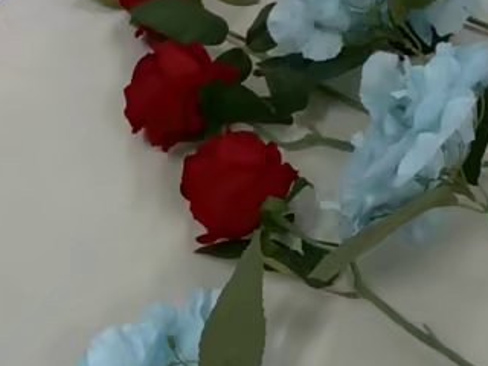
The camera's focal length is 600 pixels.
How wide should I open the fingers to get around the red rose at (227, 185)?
3 inches

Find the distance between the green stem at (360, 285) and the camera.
17 inches

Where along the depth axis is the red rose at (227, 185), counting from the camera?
15 inches

